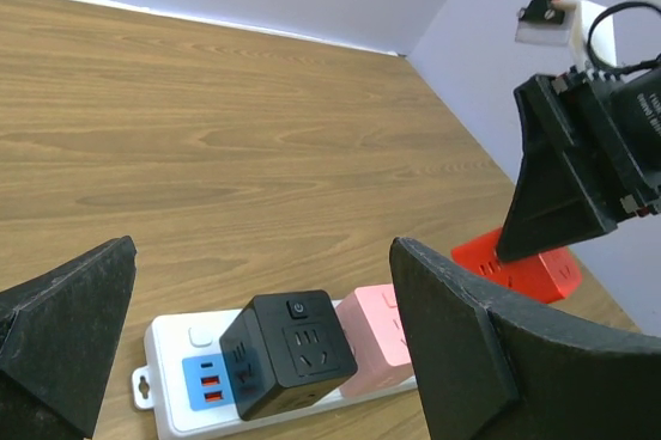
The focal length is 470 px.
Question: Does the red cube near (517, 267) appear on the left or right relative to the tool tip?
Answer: right

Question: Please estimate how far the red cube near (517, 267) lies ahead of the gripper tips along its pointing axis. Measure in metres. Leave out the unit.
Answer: 0.080

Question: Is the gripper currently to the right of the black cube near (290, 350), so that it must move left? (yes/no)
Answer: no

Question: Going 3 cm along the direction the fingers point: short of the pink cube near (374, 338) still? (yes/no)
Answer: yes

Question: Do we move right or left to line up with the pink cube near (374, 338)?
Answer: right

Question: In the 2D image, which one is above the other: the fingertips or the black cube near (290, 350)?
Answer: the fingertips

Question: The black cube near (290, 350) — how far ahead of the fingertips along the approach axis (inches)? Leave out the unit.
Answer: 0.8

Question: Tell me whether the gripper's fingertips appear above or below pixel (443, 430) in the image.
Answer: above

